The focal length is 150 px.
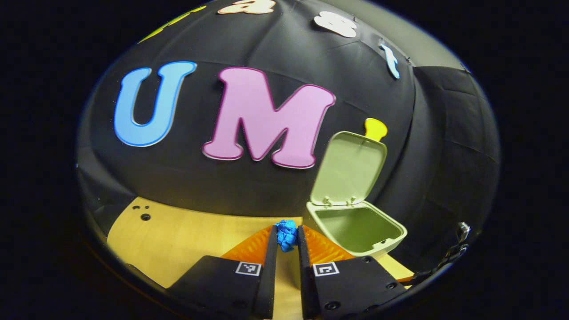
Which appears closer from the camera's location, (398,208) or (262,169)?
(262,169)

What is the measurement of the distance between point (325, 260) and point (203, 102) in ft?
1.436

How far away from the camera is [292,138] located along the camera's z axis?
16.48 inches

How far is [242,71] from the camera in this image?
0.303 m

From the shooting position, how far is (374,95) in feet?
1.315

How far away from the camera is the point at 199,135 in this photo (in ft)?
1.139

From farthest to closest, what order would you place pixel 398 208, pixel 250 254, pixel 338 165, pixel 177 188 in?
pixel 398 208 > pixel 177 188 > pixel 338 165 > pixel 250 254

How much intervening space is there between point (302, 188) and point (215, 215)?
41.1cm

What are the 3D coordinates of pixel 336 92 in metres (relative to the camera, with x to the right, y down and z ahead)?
(0.163, -0.261, 0.379)

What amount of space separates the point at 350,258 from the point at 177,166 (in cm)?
49.2

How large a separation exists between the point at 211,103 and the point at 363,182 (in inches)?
18.70

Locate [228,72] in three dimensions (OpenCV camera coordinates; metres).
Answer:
(-0.156, -0.288, 0.293)

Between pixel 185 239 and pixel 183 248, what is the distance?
0.049 metres

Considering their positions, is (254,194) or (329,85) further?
(254,194)

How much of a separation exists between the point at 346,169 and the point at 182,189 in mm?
525

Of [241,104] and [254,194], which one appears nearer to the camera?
[241,104]

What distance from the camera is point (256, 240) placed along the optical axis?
0.101m

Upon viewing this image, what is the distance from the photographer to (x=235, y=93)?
32.6cm

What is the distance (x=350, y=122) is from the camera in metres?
0.433

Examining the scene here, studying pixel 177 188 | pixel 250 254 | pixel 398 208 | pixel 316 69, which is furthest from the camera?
pixel 398 208

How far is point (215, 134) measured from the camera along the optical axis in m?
0.359

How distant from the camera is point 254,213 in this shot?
0.548 metres

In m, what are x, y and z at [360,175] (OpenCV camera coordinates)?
(0.189, 0.032, 0.319)
